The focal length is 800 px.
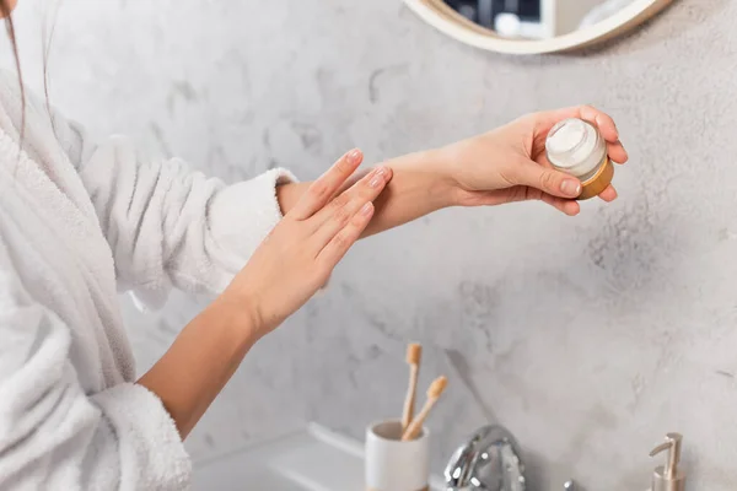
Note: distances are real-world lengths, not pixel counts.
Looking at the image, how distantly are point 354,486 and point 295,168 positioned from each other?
47cm

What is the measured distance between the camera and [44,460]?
61 cm

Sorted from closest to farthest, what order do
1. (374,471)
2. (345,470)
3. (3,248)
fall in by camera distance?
(3,248), (374,471), (345,470)

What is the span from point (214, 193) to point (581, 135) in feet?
1.47

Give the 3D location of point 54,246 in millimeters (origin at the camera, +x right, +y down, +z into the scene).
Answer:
(-287, 1, 729)

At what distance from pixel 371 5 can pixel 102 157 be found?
393mm

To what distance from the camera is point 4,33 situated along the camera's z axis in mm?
1620

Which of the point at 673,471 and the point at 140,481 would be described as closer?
the point at 140,481

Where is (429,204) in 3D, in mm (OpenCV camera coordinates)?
(67, -45, 881)

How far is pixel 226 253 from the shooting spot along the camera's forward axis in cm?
92

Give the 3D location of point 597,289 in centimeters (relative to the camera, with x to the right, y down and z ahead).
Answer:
(25, 5, 88)

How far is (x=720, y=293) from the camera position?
785 millimetres

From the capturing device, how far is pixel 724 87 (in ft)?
2.49

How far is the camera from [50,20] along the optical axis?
4.95 ft

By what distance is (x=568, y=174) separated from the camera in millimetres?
697

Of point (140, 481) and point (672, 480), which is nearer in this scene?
point (140, 481)

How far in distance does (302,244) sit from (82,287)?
0.70 feet

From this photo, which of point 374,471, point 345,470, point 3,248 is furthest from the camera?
point 345,470

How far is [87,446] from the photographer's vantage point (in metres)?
0.64

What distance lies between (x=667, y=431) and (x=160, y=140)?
0.96 m

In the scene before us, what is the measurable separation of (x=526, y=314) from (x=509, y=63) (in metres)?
0.29

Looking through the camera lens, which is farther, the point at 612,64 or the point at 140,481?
the point at 612,64

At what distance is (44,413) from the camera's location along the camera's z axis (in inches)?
23.9
